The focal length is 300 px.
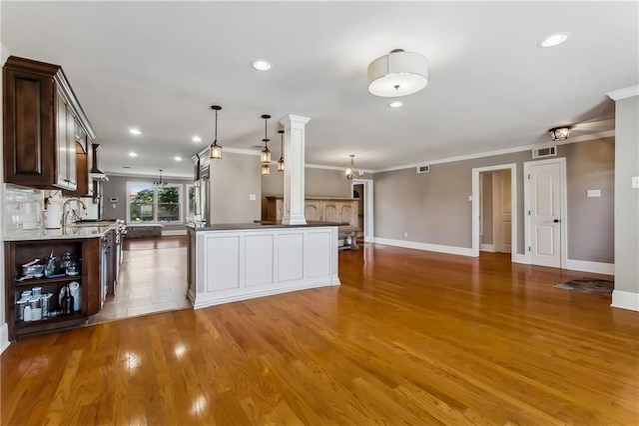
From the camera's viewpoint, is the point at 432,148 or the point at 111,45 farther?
the point at 432,148

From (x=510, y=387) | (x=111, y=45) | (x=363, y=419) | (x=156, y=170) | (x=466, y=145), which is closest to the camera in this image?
(x=363, y=419)

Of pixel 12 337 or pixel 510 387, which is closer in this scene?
pixel 510 387

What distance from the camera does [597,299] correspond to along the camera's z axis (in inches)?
143

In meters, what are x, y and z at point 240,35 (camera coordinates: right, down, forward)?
(-0.59, -1.32, 2.21)

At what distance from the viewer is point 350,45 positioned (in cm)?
234

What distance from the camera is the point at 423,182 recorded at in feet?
26.6

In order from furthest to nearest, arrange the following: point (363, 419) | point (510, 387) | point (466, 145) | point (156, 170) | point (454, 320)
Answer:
point (156, 170)
point (466, 145)
point (454, 320)
point (510, 387)
point (363, 419)

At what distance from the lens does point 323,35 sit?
2.21 meters

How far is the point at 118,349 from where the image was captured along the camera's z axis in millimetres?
2354

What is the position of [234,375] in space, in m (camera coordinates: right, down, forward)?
(-0.57, 1.08, 1.98)

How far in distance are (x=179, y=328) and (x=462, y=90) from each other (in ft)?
12.4

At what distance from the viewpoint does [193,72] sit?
2.82m

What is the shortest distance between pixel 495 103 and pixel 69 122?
16.2 feet

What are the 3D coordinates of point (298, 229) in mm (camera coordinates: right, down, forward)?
(-295, 226, 4074)

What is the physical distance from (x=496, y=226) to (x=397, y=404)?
743cm

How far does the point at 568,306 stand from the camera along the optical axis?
3389 mm

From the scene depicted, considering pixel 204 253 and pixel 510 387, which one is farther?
pixel 204 253

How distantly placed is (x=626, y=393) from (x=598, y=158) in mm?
4863

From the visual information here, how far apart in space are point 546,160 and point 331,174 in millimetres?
5053

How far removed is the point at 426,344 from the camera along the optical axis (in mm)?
2430

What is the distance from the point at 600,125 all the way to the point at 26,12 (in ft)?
22.3

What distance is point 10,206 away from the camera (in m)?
2.70
